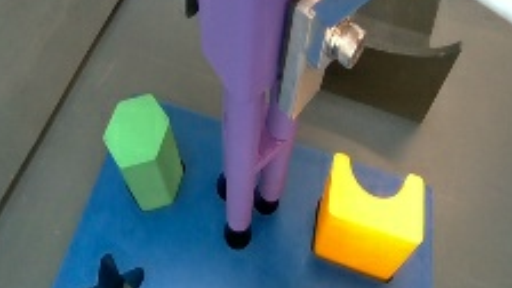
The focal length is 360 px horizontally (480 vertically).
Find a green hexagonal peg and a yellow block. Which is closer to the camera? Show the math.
Green hexagonal peg: at (140, 140), depth ≈ 21.4 cm
Yellow block: at (360, 232), depth ≈ 18.8 cm
Compare the depths: 18.8 < 21.4
Closer: yellow block
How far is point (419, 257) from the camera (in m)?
0.224
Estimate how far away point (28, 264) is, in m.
0.290
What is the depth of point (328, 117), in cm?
32.8
